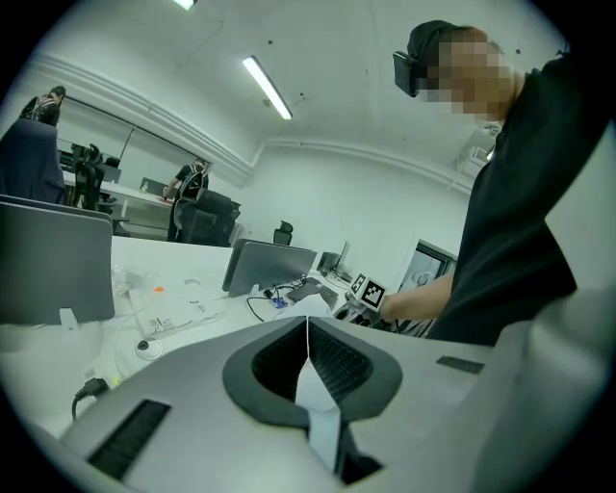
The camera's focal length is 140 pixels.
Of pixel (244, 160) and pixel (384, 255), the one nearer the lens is pixel (384, 255).
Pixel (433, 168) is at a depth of 1.74 m.
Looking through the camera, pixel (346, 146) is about 2.34 m away.
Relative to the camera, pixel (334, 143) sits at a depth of 2.44 m.
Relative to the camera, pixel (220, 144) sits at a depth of 2.25 m.
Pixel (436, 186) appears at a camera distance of 1.98 m.
